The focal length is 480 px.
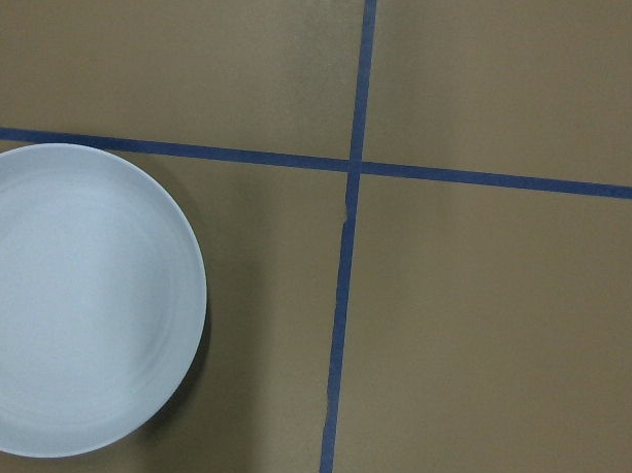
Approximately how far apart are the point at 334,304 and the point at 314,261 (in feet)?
0.123

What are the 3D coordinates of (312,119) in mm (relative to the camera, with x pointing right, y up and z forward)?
(-3, 95, 386)

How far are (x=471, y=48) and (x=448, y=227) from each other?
0.149 meters

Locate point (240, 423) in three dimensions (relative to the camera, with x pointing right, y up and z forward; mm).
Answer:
(-58, -144, 368)

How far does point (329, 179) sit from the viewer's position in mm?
383

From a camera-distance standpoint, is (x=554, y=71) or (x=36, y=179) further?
(x=554, y=71)

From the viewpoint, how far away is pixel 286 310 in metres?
0.375

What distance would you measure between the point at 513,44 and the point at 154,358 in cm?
38.1

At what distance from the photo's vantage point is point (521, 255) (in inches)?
15.05

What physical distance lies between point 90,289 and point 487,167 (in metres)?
0.328

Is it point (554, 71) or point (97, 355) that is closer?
point (97, 355)

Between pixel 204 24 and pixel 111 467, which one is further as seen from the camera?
pixel 204 24

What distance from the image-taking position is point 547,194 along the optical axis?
386 millimetres

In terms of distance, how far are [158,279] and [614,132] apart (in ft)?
1.266

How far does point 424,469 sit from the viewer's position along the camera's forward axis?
369 mm

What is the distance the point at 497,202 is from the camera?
38.4 cm

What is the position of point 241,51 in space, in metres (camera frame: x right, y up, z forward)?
(-0.060, 0.151, 0.388)

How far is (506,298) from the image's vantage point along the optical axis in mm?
380

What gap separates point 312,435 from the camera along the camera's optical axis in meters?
0.369

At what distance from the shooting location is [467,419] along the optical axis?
37.3cm

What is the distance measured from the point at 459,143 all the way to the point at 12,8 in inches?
14.99
